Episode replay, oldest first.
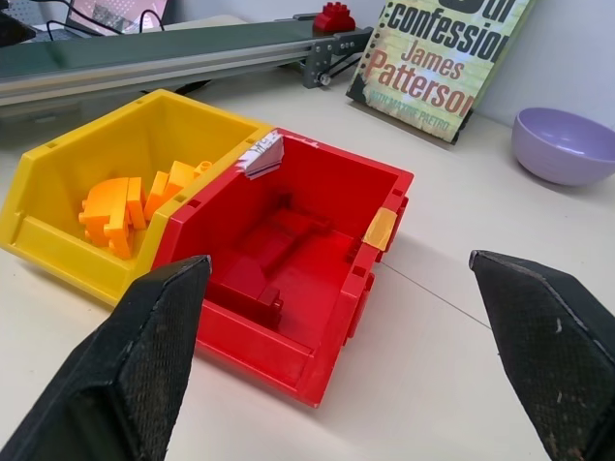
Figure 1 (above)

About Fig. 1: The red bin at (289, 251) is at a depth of 12.4 in.
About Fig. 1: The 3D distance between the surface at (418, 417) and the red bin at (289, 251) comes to 6.0 in.
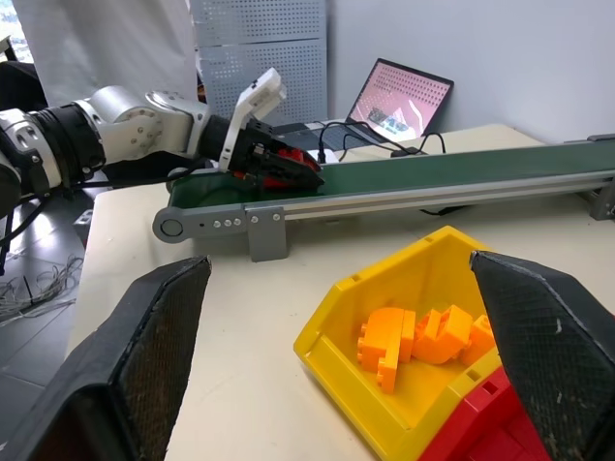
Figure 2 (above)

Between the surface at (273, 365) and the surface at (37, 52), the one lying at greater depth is the surface at (37, 52).
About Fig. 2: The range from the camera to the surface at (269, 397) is 12.0 in.
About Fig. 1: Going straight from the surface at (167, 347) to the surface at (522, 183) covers 20.5 in.
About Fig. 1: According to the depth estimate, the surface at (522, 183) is 19.2 in from the camera.
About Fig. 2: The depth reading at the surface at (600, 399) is 2.3 in.
